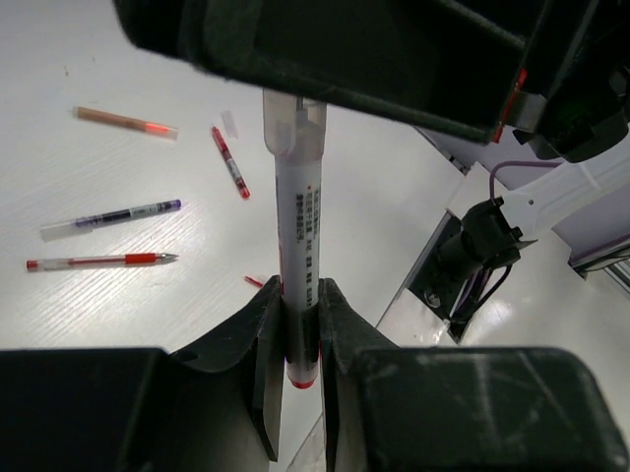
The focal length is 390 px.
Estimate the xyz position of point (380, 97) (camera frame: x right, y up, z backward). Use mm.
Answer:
(12, 27, -71)

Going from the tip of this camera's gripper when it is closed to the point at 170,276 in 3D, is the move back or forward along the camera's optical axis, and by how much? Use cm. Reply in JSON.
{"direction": "forward", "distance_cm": 26.6}

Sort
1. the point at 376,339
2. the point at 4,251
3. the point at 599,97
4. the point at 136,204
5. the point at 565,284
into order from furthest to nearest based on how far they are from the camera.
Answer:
1. the point at 565,284
2. the point at 136,204
3. the point at 4,251
4. the point at 599,97
5. the point at 376,339

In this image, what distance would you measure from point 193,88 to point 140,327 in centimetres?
35.1

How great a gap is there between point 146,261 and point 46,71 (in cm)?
27.3

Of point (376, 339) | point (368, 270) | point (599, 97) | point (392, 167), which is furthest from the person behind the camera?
point (392, 167)

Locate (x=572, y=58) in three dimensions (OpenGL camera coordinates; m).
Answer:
(0.068, 0.049, -0.102)

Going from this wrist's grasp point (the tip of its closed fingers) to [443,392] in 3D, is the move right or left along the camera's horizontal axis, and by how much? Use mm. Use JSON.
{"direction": "right", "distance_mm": 16}

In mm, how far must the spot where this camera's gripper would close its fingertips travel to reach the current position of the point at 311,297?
33

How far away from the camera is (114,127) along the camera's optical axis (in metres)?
0.47

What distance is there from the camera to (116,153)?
1.483 ft

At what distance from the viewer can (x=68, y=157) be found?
42.4cm

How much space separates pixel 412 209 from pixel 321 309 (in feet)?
1.86

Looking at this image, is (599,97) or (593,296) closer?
(599,97)

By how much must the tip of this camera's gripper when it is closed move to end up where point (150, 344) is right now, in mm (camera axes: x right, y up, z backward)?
(-158, -85, -226)

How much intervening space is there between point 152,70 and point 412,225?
0.45 meters

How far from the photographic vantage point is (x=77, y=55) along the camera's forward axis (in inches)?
19.25

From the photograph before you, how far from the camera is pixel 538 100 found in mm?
102

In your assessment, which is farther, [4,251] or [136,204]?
[136,204]

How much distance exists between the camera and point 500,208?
0.48 meters

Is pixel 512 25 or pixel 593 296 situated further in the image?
pixel 593 296

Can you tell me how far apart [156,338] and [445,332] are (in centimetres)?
38.8

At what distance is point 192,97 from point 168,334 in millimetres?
338

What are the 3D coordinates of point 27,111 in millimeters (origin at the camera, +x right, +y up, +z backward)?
(-325, 146, -426)

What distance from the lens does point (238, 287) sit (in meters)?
0.45

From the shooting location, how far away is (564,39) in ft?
0.32

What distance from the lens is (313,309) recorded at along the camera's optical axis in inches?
4.70
